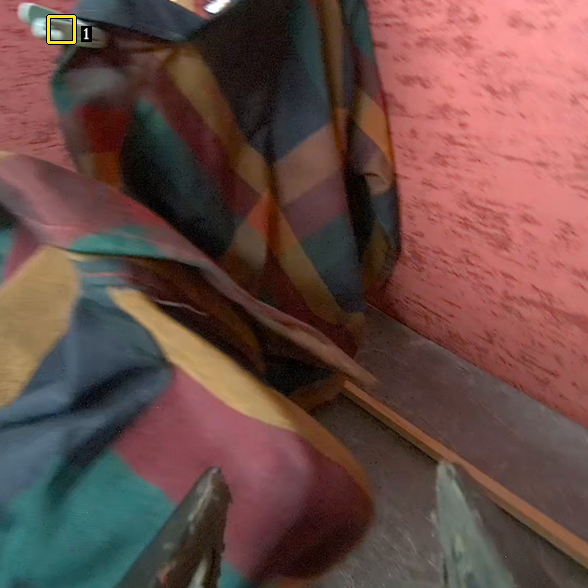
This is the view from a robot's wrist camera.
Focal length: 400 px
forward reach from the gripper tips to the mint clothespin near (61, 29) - 26 cm
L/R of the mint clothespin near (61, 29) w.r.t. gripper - left
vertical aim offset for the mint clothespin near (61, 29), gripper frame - 10 cm up
